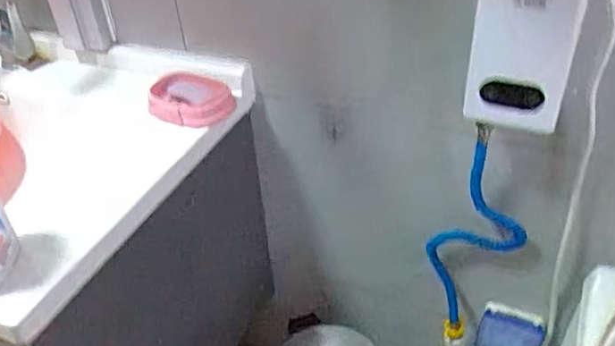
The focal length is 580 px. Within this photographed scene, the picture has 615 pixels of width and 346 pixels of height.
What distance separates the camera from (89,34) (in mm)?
1173

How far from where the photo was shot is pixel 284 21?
1.01 m

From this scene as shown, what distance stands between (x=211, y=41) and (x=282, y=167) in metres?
0.34

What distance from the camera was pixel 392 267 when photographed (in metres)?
1.05

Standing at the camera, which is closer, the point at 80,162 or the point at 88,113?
the point at 88,113

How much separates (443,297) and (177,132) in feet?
1.82

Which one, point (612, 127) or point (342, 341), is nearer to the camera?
point (612, 127)

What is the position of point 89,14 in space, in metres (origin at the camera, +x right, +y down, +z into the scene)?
(-0.426, -0.309, 1.134)

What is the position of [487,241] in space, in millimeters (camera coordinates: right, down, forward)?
(266, 102, 872)

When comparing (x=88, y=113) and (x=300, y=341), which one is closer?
(x=88, y=113)

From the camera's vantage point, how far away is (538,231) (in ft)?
2.81

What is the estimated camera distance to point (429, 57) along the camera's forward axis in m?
0.83

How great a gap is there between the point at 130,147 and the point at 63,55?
0.20 meters

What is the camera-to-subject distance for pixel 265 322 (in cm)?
116.7

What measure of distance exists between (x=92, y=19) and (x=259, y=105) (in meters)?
0.45

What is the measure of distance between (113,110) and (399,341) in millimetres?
679

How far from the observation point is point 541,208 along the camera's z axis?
32.74 inches

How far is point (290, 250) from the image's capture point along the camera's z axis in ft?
3.69

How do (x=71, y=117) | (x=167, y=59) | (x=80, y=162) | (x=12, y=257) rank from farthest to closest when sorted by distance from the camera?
(x=80, y=162), (x=71, y=117), (x=167, y=59), (x=12, y=257)

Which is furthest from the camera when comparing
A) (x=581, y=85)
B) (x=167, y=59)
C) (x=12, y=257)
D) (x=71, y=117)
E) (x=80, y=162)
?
(x=80, y=162)

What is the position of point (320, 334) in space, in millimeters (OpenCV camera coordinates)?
(24, 312, 1115)

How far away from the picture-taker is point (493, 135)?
73.6cm

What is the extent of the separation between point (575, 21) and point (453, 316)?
1.831ft
